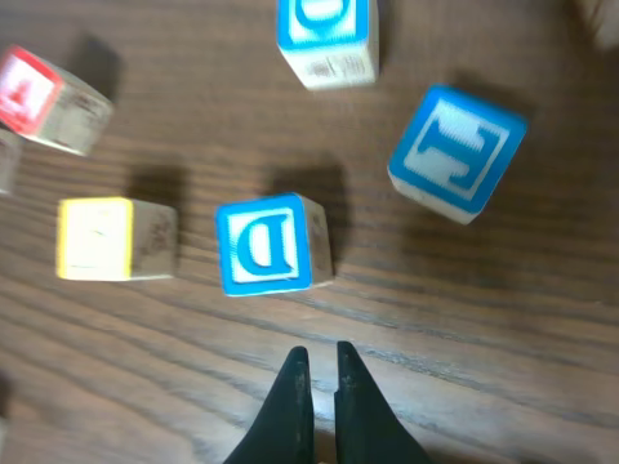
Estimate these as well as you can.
> For this image, is the yellow block near (114, 239) less than 220 millimeters away from the camera? (Y/N)
Y.
> Tell me how far it is between the point at (31, 25) and the yellow block near (114, 239). In mm, please. Reply in plain English.
Around 143 millimeters, point to point.
> Determine whether the point at (31, 25) is positioned at a distance of less than 390 millimeters from the camera. (Y/N)
Y.
> Give me the range from the camera to the point at (41, 302). In mm, please. Reply in plain English.
196 millimeters.
